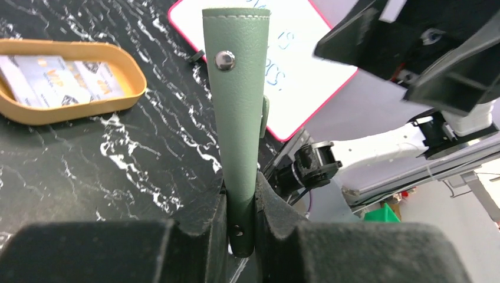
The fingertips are 0.252 metres off the table.
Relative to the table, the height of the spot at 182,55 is 0.000 metres.
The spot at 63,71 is 0.025 metres above the table.
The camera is 0.349 metres above the table.
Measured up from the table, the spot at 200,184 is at 0.000 metres.
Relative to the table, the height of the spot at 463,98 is 0.364 metres.
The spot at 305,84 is 0.142 metres above the table.
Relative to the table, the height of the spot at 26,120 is 0.018 metres.
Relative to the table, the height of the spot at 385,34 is 0.346 metres.
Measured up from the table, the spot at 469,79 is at 0.373 metres.
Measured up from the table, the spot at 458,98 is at 0.361 metres.
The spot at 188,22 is 0.046 metres above the table.
